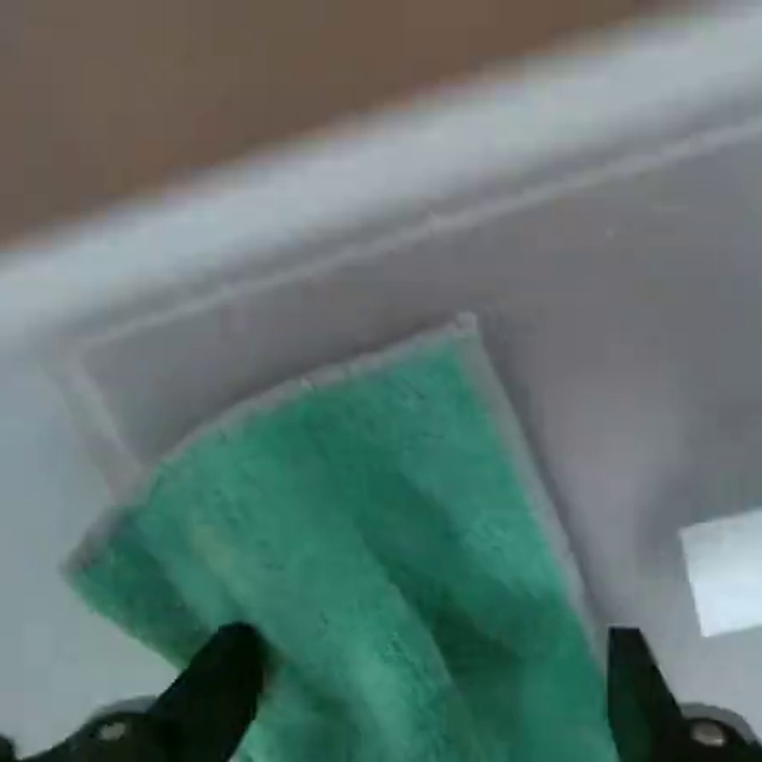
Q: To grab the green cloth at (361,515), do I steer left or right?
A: Left.
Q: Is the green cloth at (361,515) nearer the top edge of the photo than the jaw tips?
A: Yes.
